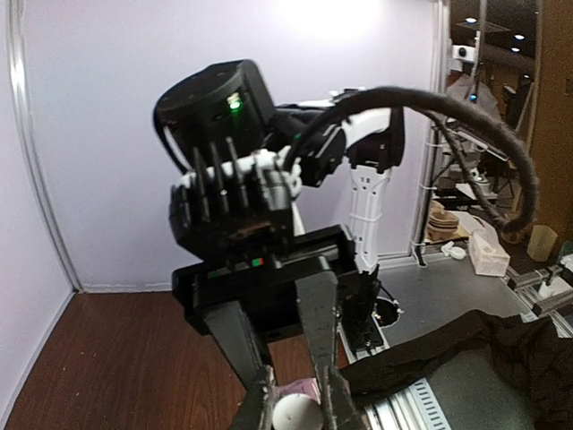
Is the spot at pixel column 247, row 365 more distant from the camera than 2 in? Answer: Yes.
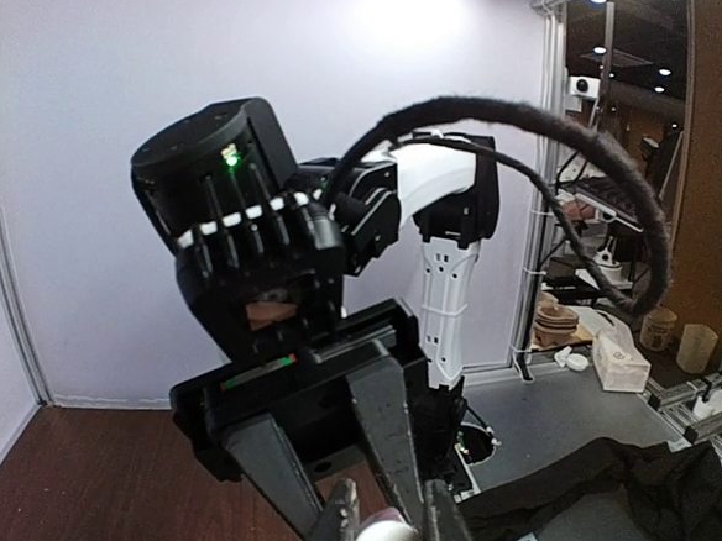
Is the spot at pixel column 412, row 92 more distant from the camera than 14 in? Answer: Yes.
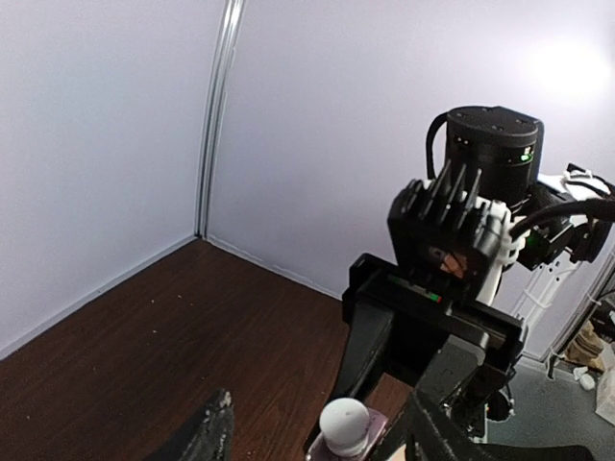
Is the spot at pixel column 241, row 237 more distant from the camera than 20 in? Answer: Yes.
